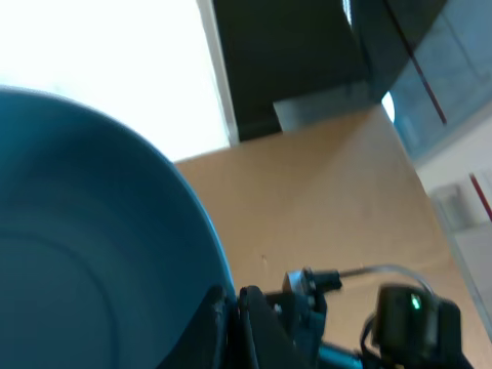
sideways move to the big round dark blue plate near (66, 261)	Left by 72 mm
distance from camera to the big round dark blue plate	141 mm
